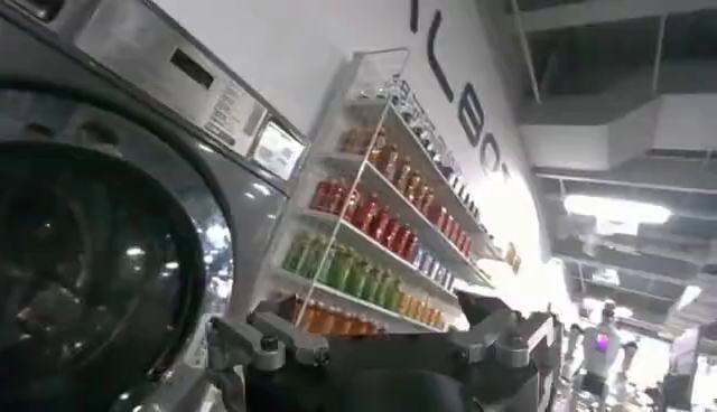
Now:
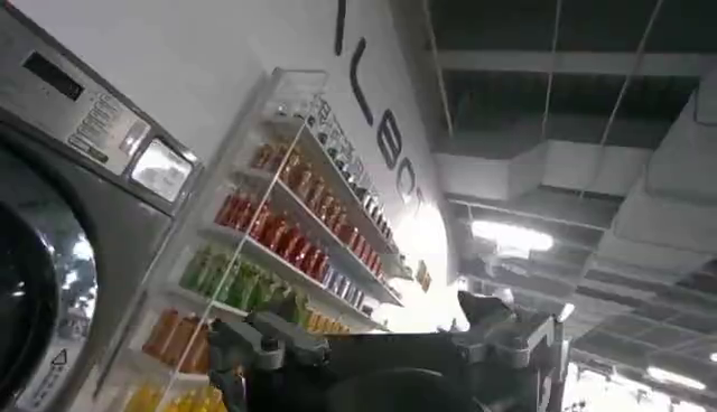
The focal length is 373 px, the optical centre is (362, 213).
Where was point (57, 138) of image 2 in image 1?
[197, 124]
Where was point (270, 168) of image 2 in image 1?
[358, 151]
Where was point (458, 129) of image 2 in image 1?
[546, 96]
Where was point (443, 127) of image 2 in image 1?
[528, 96]
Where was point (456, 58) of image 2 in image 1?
[542, 17]
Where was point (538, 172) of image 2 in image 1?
[647, 135]
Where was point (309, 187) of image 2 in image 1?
[396, 168]
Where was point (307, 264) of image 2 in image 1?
[398, 246]
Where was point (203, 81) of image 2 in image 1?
[291, 73]
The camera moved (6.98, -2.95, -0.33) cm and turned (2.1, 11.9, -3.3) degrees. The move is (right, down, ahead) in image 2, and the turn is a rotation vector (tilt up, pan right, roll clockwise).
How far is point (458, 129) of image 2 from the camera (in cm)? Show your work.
In image 1: (546, 96)
Lens distortion: small
Without the rotation = (546, 96) rotated by (-2.1, -11.9, 3.3) degrees = (462, 127)
Shift in x = 462 − 458 = 4 px, too small to triangulate
Depth by eye ≈ 496.7 cm
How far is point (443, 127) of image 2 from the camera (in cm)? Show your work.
In image 1: (528, 96)
Lens distortion: small
Without the rotation = (528, 96) rotated by (-2.1, -11.9, 3.3) degrees = (446, 125)
Shift in x = 446 − 443 = 3 px, too small to triangulate
Depth by eye ≈ 504.7 cm
